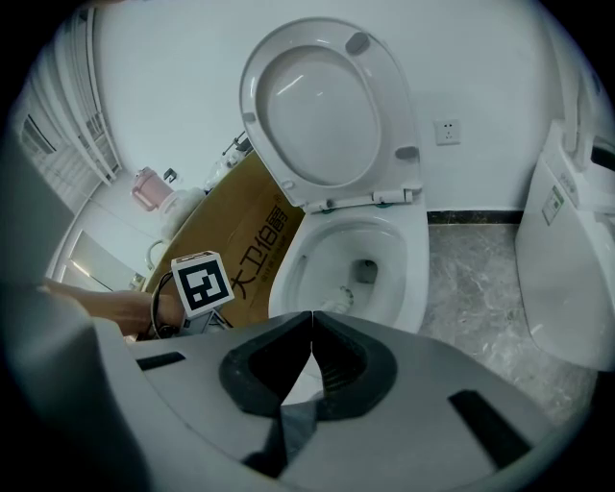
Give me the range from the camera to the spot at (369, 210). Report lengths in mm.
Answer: 353 mm.
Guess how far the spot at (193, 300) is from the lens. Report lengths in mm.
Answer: 137 mm.
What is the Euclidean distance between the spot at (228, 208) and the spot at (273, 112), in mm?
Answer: 276 mm.
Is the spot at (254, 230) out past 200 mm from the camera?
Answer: Yes.
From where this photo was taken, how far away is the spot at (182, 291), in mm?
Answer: 131 mm.
